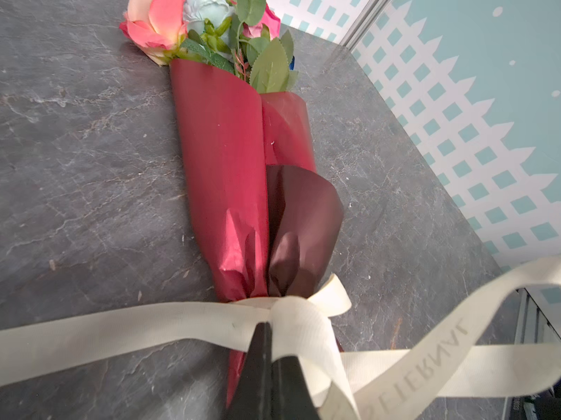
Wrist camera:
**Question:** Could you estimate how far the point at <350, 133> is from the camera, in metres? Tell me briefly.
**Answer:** The point at <350, 133> lies at roughly 0.441m from the camera.

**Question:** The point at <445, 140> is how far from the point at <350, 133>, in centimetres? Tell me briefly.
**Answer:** Measured point to point, the point at <350, 133> and the point at <445, 140> are 31.9cm apart.

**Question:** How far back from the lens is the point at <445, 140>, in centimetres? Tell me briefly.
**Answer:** The distance between the lens and the point at <445, 140> is 59.5cm.

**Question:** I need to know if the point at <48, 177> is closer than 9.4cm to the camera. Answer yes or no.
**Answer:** No

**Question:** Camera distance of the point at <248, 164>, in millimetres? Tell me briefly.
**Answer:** The range from the camera to the point at <248, 164> is 187mm.

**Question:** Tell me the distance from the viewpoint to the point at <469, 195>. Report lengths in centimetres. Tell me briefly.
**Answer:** The estimated depth of the point at <469, 195> from the camera is 58.7cm.

